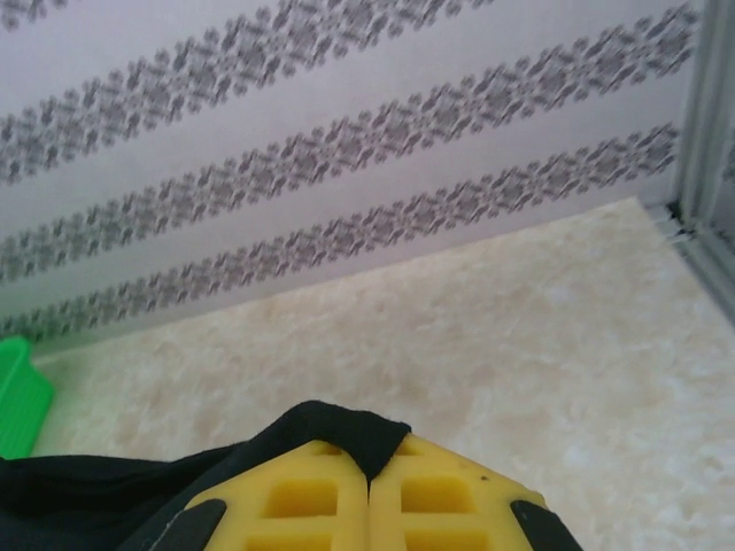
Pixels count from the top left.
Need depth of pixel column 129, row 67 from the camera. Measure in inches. 18.7
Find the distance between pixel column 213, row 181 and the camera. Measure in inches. 22.8
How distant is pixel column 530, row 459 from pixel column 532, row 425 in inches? 1.4
